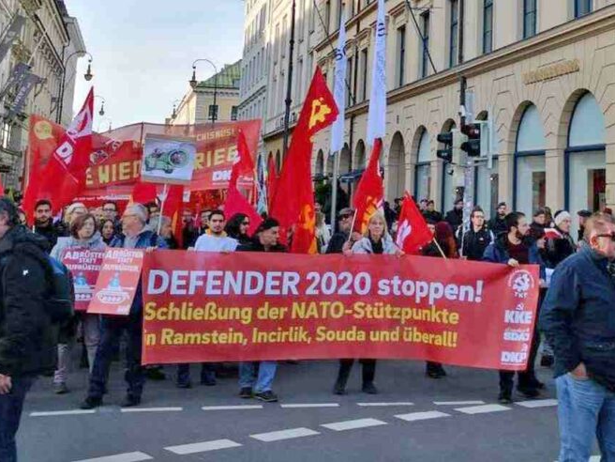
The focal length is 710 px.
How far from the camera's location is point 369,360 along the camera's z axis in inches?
312

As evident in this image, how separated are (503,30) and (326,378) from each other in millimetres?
16175

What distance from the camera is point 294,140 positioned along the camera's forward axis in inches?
365

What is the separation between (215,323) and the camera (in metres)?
7.59

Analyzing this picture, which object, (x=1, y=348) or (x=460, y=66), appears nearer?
(x=1, y=348)

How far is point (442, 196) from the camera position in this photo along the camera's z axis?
84.1ft

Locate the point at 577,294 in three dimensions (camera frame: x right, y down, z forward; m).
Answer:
(1.59, 0.37, 4.15)

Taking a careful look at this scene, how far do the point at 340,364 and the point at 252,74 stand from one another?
57062 millimetres

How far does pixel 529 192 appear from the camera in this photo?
2038cm

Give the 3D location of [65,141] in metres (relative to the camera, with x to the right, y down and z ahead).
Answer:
(-3.64, -1.35, 10.63)

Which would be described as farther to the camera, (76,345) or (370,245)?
(76,345)

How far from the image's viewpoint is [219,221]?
825cm

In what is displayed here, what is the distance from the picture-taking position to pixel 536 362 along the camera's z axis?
998cm

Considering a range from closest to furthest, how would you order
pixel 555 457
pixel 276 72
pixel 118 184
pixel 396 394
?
1. pixel 555 457
2. pixel 396 394
3. pixel 118 184
4. pixel 276 72

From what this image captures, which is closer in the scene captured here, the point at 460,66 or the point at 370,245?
the point at 370,245

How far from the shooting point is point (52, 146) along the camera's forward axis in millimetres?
11204

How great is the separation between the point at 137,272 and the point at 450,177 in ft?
63.1

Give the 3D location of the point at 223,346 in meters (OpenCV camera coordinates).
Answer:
(-0.90, 1.23, 7.59)

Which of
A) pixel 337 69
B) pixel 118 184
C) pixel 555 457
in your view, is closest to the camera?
pixel 555 457

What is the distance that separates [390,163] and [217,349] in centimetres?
2284

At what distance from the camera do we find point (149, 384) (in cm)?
815

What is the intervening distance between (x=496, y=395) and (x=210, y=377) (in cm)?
324

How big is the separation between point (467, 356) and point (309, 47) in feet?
126
